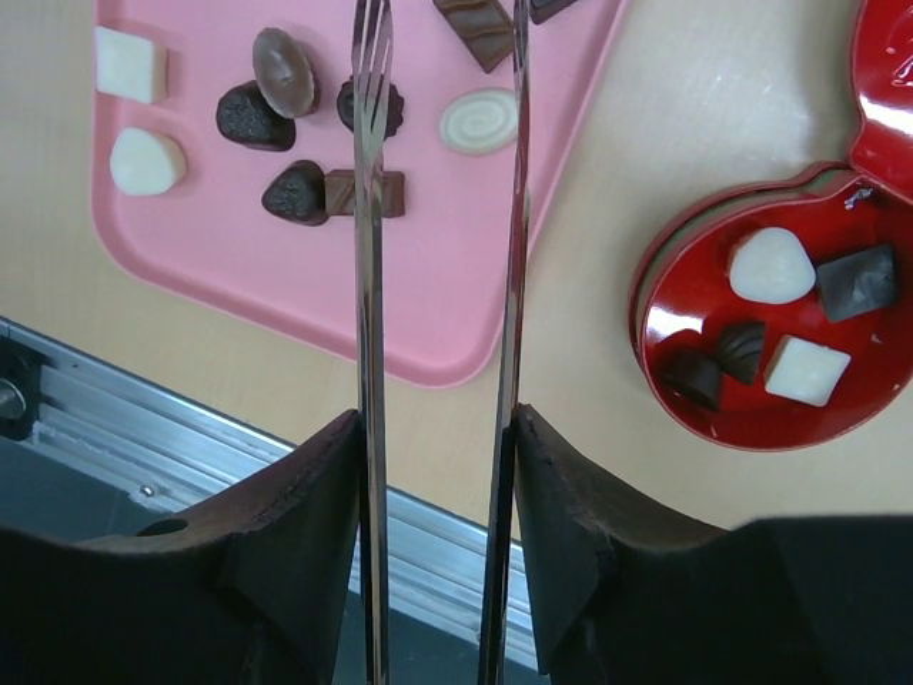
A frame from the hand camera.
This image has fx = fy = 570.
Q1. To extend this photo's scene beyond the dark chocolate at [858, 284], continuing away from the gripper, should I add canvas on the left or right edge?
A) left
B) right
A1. B

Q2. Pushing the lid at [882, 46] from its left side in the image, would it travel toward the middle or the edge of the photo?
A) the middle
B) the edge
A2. B

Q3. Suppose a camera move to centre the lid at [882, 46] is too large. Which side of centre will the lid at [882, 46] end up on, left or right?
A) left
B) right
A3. A

